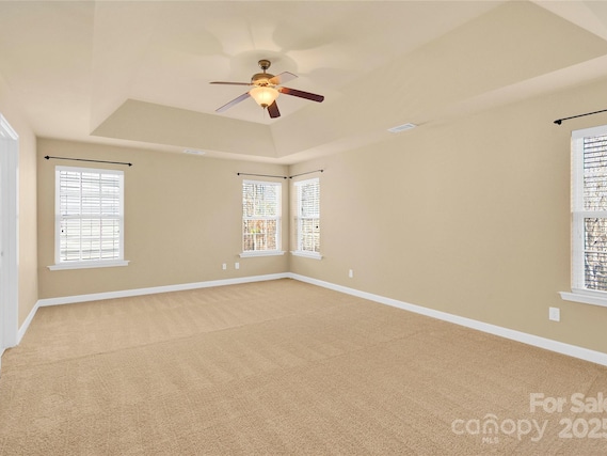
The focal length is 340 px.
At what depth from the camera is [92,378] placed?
8.88 feet

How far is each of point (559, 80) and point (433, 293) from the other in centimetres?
267

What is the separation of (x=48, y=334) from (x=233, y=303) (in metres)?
2.26

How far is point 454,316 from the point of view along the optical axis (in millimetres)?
4234

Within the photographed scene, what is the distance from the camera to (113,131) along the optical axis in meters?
4.82

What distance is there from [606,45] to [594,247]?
169cm

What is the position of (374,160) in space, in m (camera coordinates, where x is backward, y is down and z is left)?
(-5.29, -1.04, -1.11)

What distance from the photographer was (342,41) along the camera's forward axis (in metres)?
3.18

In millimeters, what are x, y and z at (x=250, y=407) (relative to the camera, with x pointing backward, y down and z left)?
(-2299, 1219, 363)

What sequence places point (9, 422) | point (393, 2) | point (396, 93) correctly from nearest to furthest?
point (9, 422) < point (393, 2) < point (396, 93)

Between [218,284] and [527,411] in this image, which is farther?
[218,284]

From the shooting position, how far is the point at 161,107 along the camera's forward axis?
16.1ft

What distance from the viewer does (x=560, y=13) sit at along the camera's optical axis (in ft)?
7.60

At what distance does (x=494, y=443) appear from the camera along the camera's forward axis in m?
1.95

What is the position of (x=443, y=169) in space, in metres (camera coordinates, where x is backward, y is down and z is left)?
(-4.35, -0.75, -1.78)

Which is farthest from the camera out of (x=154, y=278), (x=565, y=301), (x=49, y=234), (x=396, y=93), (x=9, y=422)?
(x=154, y=278)

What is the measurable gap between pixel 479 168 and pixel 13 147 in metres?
5.00

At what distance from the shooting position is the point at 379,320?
14.1 feet

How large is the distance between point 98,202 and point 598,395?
6335 millimetres

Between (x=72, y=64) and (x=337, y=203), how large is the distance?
4.28m

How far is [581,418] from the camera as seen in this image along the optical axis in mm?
2211

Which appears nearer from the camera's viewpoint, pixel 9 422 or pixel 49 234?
pixel 9 422
